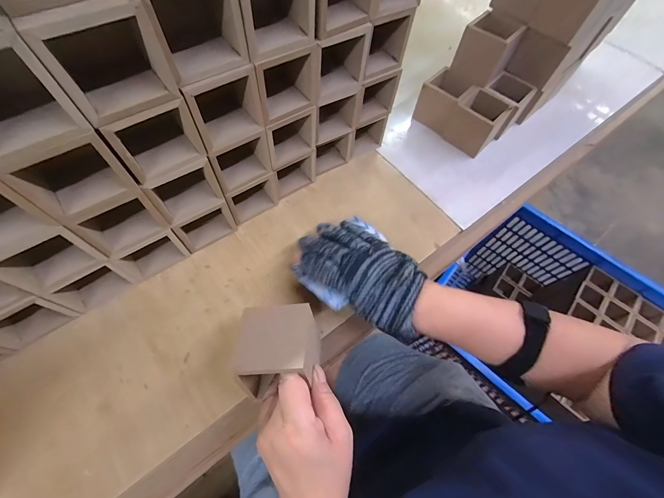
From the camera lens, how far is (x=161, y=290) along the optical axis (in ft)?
1.099

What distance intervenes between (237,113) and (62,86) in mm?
141

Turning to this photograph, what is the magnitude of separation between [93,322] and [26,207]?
157 mm

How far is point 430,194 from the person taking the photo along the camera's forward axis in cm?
42.2

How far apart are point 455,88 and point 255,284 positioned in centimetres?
42.0

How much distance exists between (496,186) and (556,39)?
0.198m

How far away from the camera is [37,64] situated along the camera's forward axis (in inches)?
6.25

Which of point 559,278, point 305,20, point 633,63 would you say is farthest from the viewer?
point 559,278

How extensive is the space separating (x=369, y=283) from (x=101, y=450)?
11.21 inches

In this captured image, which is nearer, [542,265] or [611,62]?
[611,62]

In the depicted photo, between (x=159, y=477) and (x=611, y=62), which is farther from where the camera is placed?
(x=611, y=62)

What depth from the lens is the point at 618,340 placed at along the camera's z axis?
0.877 feet

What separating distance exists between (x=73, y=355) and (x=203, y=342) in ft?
0.415

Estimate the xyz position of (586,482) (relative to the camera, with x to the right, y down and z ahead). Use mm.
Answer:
(155, 142, 180)

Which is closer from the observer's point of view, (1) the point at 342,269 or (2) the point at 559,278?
(1) the point at 342,269

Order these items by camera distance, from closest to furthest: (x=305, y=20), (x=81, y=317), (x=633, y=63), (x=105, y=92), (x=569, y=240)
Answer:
(x=105, y=92)
(x=305, y=20)
(x=81, y=317)
(x=633, y=63)
(x=569, y=240)

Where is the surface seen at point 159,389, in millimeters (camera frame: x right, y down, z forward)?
(-169, 137, 291)

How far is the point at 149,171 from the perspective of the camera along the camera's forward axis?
254mm

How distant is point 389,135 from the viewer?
46.2 centimetres

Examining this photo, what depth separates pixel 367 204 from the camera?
404mm

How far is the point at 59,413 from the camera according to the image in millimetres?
277

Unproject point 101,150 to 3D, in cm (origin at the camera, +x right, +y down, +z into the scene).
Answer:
(-16.2, -6.9, 20.9)

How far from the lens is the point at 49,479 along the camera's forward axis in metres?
0.257
